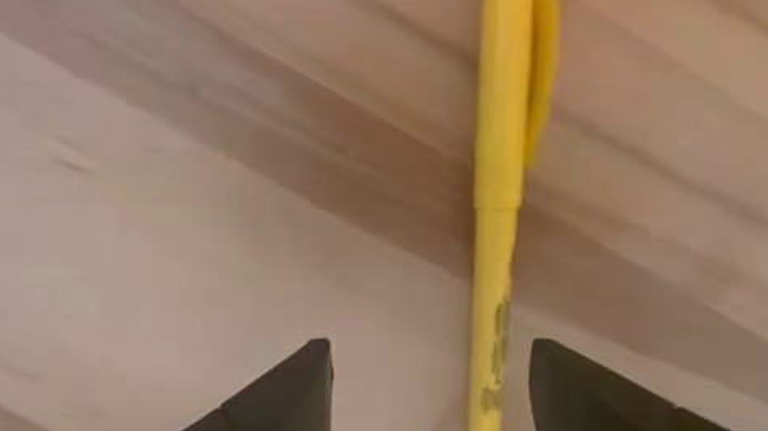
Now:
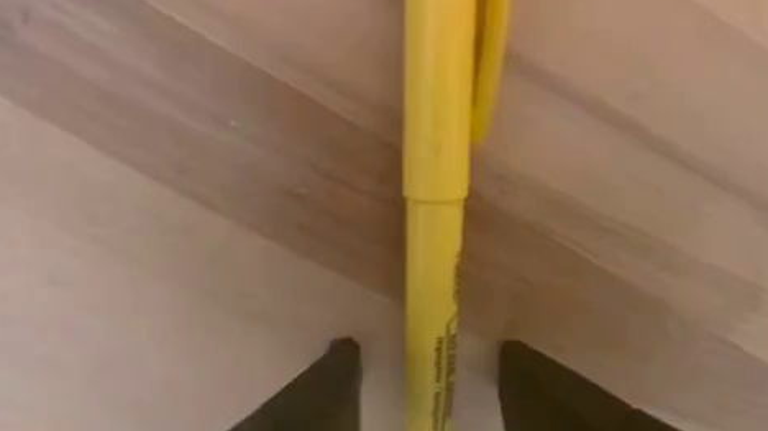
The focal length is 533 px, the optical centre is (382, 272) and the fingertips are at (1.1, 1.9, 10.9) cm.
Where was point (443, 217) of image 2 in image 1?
[503, 220]
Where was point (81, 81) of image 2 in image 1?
[243, 122]
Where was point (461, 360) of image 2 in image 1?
[513, 321]
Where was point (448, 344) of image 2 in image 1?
[505, 309]
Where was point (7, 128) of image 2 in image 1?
[188, 155]
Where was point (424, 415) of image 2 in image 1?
[485, 357]
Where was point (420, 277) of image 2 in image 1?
[485, 263]
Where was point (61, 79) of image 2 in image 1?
[229, 121]
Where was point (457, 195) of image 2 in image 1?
[513, 204]
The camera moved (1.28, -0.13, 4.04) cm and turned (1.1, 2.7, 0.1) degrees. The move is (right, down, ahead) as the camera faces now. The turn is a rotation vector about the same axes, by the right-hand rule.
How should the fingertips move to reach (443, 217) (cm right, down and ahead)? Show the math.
In image 1: (503, 220)
Lens distortion: small
Without the rotation = (503, 220) rotated by (-1.1, -2.7, -0.1) degrees = (477, 231)
Disparity in x = 477 − 443 = 34 px
Pixels from centre = 477 − 382 = 95 px
Depth = (focal length × move right − pixels from centre × move ahead) ÷ disparity = (533 × 1.28 − 95 × 4.04) ÷ 34 = (682.24 − 383.8) ÷ 34 = 298.44 ÷ 34 = 8.8 cm
Right of the camera = (x − centre x) × depth ÷ focal length = (443 − 382) × 8.8 ÷ 533 = 1.0 cm
Down from the camera = (y − centre y) × depth ÷ focal length = (217 − 272) × 8.8 ÷ 533 = -0.9 cm
From the fingertips = (right, down, depth) − fingertips = (1.0, -0.9, 8.8) − (1.1, 1.9, 10.9) = (-0.1, -2.8, -2.1) cm
Between the fingers? no
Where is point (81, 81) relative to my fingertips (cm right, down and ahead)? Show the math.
In image 1: (243, 122)
Lens distortion: small
Without the rotation = (243, 122) rotated by (-1.1, -2.7, -0.1) degrees = (216, 131)
Disparity in x = 216 − 81 = 135 px
Pixels from centre = 216 − 382 = -166 px
Depth = (focal length × move right − pixels from centre × move ahead) ÷ disparity = (533 × 1.28 − (-166) × 4.04) ÷ 135 = (682.24 − (-670.64)) ÷ 135 = 1352.88 ÷ 135 = 10.0 cm
Right of the camera = (x − centre x) × depth ÷ focal length = (81 − 382) × 10.0 ÷ 533 = -5.6 cm
Down from the camera = (y − centre y) × depth ÷ focal length = (81 − 272) × 10.0 ÷ 533 = -3.6 cm
From the fingertips = (right, down, depth) − fingertips = (-5.6, -3.6, 10.0) − (1.1, 1.9, 10.9) = (-6.7, -5.5, -0.9) cm
Between the fingers? no
